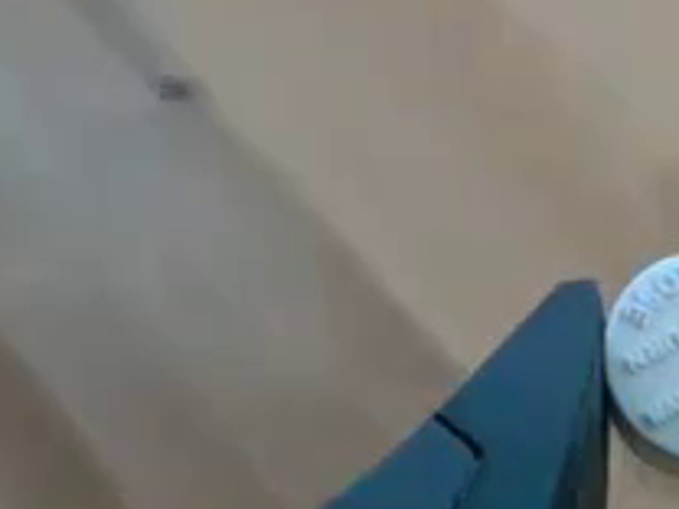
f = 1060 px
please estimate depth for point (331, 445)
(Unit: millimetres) 429
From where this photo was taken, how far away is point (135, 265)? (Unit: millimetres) 496
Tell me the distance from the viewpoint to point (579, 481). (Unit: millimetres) 73
